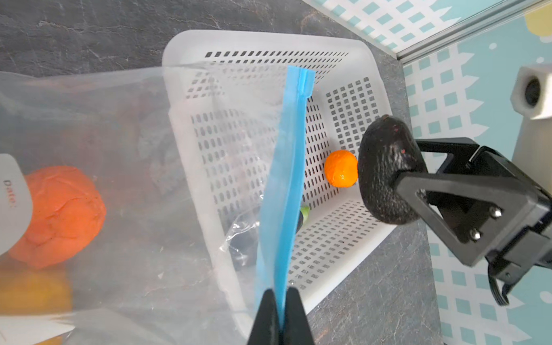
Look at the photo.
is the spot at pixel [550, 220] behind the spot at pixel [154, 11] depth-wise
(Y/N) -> N
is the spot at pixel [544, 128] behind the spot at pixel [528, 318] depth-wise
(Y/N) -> N
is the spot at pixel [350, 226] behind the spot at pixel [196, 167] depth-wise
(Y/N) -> Y
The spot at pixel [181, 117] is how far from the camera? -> 21.4 cm
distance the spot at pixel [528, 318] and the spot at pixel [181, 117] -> 77.8 cm
